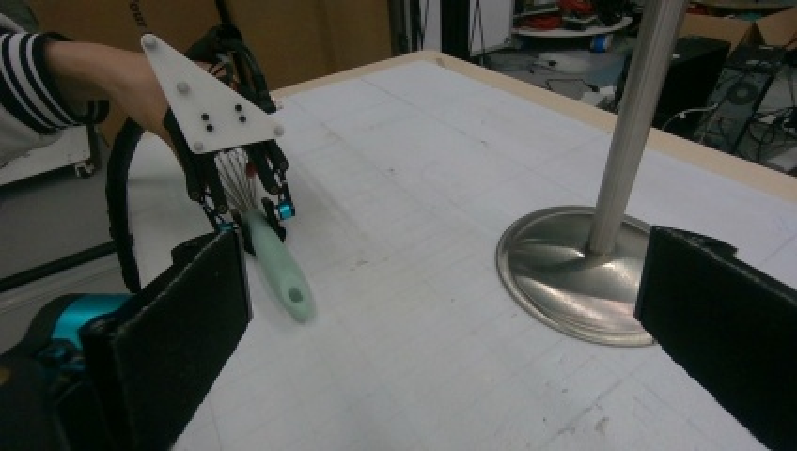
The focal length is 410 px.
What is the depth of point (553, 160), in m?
0.44
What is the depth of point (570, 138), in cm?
47.1
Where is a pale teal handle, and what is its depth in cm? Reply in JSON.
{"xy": [281, 269], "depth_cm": 30.6}
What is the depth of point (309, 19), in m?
1.74
